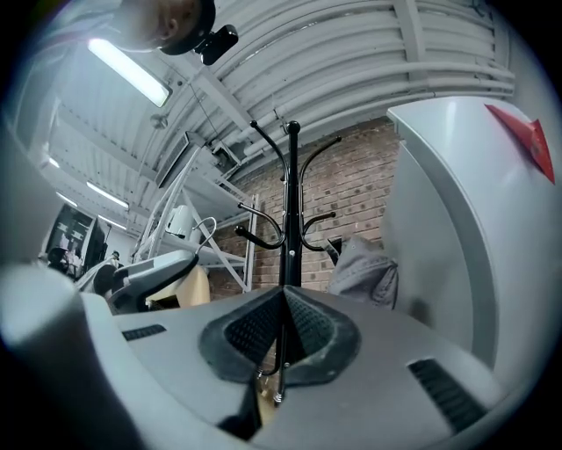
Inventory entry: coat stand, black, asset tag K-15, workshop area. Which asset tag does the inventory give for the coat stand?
K-15

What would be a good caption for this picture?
Gripper's view of a black coat stand

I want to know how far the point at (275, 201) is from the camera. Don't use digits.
One hundred twelve centimetres.

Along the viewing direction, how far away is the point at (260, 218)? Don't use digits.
One hundred thirteen centimetres.

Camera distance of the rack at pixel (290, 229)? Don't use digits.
Thirty centimetres.

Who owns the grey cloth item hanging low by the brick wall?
I can't tell from the photo who owns it.

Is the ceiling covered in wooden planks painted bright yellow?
No, the ceiling is pale, with ridged panels, beams and pipes.

